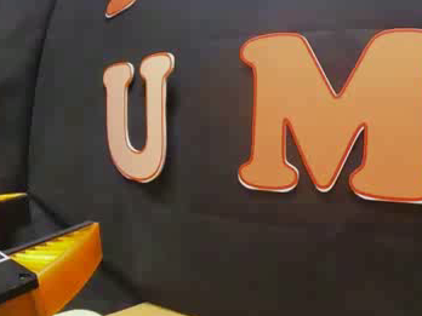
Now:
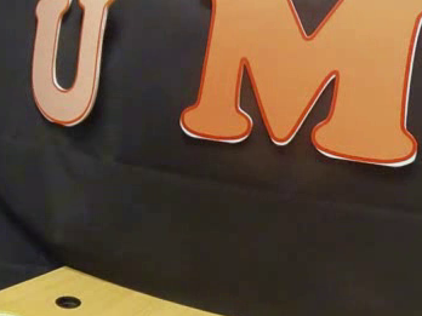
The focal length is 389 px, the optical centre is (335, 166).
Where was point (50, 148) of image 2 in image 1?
[128, 200]
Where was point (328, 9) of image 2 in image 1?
[350, 67]
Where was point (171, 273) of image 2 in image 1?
[241, 305]
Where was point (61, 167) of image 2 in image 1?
[139, 217]
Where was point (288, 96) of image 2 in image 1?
[325, 148]
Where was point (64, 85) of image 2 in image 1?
[137, 147]
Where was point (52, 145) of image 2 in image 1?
[130, 198]
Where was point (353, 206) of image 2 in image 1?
[393, 240]
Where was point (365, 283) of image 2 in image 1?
[411, 310]
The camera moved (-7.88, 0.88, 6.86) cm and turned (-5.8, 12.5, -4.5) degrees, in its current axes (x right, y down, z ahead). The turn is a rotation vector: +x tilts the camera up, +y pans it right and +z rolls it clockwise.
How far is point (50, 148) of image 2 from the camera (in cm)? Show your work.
Same point in image 1: (128, 200)
Lens distortion: too large to triangulate
Depth by eye: about 61.2 cm
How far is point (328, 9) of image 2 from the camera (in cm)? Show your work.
Same point in image 1: (350, 67)
Lens distortion: too large to triangulate
Depth by eye: about 51.8 cm
